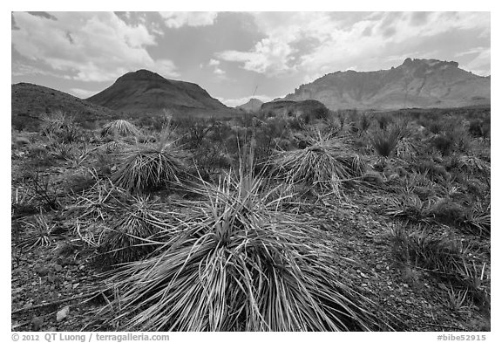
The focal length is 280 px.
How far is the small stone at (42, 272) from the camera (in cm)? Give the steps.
Endpoints: (35, 271), (49, 271)
True size ≈ 12.6 cm
Apparent size = 49 - 35 = 14 px
Distance from the camera = focal length * true size / apparent size = 280 * 12.6 / 14 = 252.0 cm
